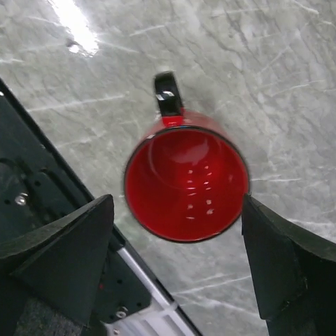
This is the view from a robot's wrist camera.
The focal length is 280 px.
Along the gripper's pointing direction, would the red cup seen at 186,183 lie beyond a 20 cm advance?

no

